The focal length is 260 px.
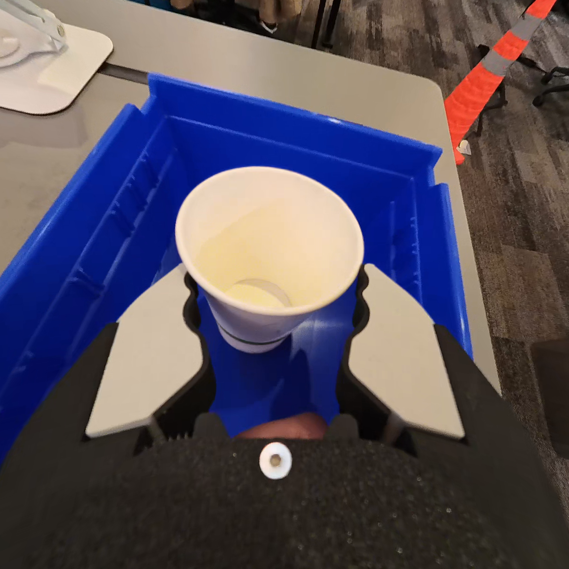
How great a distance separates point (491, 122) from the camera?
172.6 centimetres

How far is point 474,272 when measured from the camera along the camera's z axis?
10.85 inches

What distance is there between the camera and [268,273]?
0.19 m

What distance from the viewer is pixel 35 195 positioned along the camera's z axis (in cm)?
23.3

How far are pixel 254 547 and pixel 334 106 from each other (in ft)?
1.42

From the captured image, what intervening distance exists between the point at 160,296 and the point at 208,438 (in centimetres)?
6.1

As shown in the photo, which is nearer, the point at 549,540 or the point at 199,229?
the point at 549,540

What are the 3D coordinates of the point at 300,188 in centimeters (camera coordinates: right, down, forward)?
(0.9, -5.5, 14.8)

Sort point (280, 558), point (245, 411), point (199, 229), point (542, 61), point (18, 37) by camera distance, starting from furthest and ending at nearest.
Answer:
point (542, 61) → point (18, 37) → point (245, 411) → point (199, 229) → point (280, 558)

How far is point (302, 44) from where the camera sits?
1.74m

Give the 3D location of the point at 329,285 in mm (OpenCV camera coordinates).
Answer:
(24, 1, 143)

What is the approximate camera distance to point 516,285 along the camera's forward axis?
122.3 cm

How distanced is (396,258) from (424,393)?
15.3cm

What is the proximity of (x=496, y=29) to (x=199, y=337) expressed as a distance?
374.8 centimetres

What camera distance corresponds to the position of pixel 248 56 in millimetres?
372

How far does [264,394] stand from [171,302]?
0.13 m

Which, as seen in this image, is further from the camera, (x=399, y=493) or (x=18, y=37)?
(x=18, y=37)

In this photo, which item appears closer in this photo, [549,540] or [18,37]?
[549,540]

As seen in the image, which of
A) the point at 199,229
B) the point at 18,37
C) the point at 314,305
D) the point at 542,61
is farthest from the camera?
the point at 542,61

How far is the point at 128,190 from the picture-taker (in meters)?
0.17

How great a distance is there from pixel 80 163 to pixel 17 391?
23.6cm

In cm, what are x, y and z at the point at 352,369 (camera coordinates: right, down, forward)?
(1.9, 2.4, 7.2)

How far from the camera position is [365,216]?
0.25 metres
